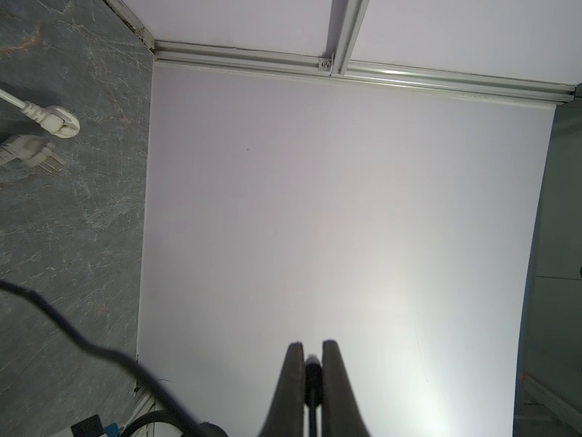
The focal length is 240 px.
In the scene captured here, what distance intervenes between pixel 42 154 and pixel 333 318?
0.586 meters

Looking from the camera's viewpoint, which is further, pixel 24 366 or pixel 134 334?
pixel 134 334

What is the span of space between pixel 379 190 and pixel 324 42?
324 millimetres

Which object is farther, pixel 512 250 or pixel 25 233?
pixel 512 250

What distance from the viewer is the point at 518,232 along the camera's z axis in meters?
0.585

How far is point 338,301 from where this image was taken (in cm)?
60.9

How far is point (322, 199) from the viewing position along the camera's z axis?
592 mm

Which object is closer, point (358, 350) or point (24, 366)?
point (24, 366)

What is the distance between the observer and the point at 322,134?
581mm

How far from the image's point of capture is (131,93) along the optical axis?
452 mm

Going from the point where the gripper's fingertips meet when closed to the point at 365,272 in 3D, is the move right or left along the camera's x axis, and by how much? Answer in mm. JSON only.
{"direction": "right", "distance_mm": 183}

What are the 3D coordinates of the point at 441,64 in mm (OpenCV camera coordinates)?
(328, -314, 510)

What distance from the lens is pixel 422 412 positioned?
627 mm

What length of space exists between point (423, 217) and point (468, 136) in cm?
21.5

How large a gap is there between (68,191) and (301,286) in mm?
460

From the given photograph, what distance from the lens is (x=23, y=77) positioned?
0.286m

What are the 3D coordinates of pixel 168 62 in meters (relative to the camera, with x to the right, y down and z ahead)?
(-0.273, -0.328, 0.564)

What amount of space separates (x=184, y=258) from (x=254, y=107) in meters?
0.374

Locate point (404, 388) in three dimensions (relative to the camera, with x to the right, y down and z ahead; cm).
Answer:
(29.6, 41.3, 62.3)

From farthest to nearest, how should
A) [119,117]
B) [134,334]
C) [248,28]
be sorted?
1. [134,334]
2. [248,28]
3. [119,117]

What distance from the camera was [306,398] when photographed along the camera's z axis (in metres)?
0.089

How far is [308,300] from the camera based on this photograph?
611 mm

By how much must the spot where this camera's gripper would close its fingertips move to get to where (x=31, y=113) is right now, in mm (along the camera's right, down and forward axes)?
(-284, -155, 183)

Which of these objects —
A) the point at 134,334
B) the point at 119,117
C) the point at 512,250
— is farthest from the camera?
the point at 512,250

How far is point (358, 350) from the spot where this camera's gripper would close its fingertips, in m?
0.608

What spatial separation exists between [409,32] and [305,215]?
39.5 centimetres

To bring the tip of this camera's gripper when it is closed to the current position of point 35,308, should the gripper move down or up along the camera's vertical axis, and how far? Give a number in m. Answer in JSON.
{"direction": "down", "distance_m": 0.055}
